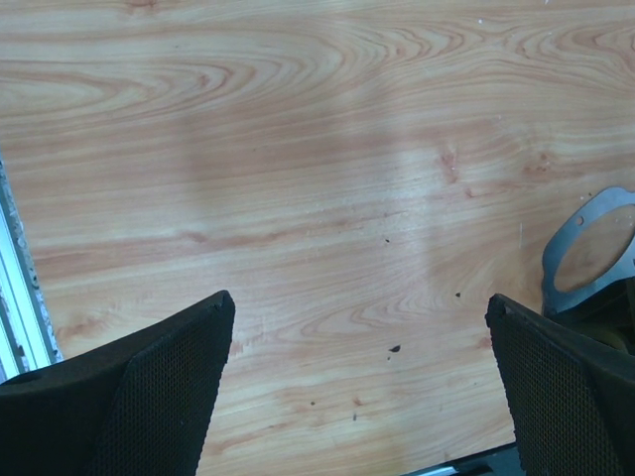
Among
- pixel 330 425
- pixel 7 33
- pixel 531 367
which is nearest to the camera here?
pixel 531 367

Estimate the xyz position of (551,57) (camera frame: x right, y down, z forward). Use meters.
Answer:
(0.201, -0.156, 0.349)

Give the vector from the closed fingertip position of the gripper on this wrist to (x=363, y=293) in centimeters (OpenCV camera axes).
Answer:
(2.5, 2.7, 21.3)

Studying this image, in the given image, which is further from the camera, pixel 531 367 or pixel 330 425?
pixel 330 425

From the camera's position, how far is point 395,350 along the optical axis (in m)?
0.375

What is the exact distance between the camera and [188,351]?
115 mm

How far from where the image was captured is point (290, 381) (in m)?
0.366

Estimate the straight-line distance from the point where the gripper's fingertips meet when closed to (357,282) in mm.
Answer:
212

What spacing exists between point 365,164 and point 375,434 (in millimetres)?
244

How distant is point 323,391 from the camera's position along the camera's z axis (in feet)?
1.219

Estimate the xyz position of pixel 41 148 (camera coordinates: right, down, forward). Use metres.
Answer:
(-0.188, -0.061, 0.311)

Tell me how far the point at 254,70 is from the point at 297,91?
0.034 m

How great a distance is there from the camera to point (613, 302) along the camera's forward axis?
13.02 inches

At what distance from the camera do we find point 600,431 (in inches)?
2.89

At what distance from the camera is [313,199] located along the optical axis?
0.342m

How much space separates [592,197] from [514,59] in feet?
0.488

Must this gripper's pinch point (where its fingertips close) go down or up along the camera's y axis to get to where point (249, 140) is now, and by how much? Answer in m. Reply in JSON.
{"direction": "up", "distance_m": 0.093}

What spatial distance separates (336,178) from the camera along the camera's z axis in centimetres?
34.2

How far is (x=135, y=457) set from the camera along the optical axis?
0.090 meters

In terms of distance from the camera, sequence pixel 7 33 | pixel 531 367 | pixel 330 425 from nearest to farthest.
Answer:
pixel 531 367 < pixel 7 33 < pixel 330 425

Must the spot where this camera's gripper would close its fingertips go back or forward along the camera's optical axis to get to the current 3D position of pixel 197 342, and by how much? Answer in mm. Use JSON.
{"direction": "back", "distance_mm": 28}

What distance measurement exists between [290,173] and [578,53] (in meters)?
0.272

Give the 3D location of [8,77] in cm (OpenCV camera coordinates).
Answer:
(-20.2, -10.5, 30.1)

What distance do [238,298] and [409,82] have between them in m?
0.219

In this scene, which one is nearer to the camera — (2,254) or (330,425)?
(2,254)

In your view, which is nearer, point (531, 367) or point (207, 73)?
point (531, 367)

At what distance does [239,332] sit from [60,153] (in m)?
0.182
